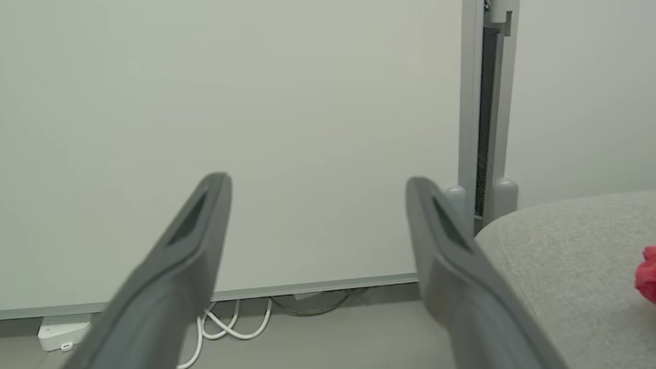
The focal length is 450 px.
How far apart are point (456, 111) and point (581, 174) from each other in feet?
0.803

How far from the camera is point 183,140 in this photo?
2.140 ft

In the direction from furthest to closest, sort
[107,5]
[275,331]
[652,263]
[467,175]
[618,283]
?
[275,331]
[467,175]
[107,5]
[618,283]
[652,263]

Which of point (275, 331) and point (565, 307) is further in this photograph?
point (275, 331)

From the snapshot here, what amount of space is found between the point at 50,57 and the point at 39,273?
37.9cm

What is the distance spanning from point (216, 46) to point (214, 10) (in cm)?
4.7

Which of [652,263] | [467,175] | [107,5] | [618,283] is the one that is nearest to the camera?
[652,263]

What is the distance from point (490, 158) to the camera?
0.698 m

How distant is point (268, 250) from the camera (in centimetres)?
74.5

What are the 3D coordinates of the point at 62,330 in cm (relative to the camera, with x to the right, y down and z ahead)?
(-48.2, 26.4, 79.7)

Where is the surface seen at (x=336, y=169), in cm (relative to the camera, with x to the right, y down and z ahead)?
(1.2, -2.4, 68.5)

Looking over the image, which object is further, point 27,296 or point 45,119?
point 27,296

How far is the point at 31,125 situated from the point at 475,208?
0.703m

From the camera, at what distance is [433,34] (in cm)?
60.0

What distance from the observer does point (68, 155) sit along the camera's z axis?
65.6 centimetres

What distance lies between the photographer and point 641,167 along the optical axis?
0.710 m

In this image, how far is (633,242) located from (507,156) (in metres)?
0.359

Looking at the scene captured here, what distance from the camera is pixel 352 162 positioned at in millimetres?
680

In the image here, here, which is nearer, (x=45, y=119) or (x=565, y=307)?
(x=565, y=307)

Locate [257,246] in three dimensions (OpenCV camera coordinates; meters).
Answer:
(-0.119, 0.102, 0.741)

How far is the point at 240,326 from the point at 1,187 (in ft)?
1.487

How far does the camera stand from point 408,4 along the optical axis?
58.2 centimetres

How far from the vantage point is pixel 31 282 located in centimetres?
75.6
